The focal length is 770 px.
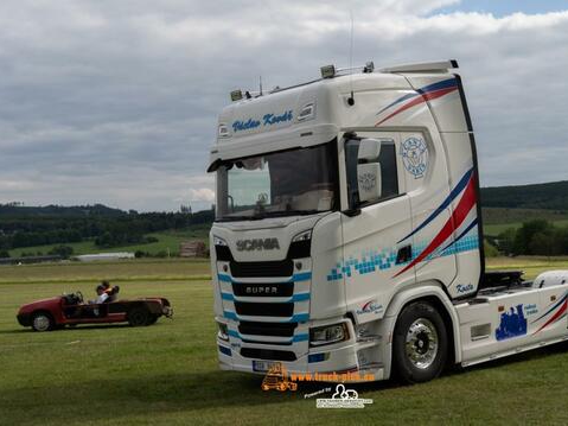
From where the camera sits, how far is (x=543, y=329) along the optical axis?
11864 millimetres

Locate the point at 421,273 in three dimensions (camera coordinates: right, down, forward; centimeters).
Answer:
(187, 82, 1038)

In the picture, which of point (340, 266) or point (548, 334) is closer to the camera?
point (340, 266)

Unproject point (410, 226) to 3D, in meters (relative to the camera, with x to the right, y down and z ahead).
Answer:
(1.70, 0.17, 10.25)

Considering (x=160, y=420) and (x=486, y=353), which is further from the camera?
(x=486, y=353)

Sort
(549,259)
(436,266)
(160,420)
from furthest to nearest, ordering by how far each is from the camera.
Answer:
(549,259), (436,266), (160,420)

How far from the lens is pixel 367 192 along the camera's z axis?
383 inches

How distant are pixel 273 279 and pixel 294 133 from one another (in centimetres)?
193

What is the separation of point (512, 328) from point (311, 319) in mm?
3600

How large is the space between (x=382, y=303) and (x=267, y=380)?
2.00m

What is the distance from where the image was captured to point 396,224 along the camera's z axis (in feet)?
33.1

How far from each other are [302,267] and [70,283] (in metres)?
58.6

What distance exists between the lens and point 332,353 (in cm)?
955

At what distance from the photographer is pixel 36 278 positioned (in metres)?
72.6

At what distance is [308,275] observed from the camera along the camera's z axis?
9535mm

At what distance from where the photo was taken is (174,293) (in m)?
42.0

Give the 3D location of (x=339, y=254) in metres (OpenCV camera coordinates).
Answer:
(0.69, 0.51, 9.51)

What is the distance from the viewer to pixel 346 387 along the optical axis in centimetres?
1011

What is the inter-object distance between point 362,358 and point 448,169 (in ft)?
10.0

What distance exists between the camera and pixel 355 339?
960 cm

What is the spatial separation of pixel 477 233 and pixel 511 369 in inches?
79.8

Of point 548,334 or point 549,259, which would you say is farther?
point 549,259

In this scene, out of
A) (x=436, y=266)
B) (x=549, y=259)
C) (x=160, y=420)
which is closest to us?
(x=160, y=420)
